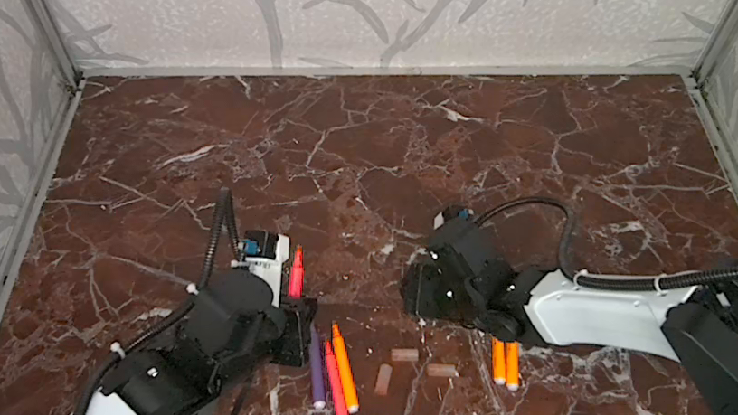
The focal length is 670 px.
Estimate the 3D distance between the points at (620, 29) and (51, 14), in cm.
101.6
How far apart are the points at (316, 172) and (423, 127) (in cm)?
20.6
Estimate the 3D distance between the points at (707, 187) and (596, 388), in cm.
41.1
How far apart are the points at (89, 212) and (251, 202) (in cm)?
25.5
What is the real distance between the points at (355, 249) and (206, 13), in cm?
49.9
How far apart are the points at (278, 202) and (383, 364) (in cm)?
30.9
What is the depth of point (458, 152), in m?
1.126
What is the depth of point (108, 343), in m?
0.910
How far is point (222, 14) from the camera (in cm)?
117.8
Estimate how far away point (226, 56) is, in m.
1.259
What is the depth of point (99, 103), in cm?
119.9
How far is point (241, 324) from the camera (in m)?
0.615
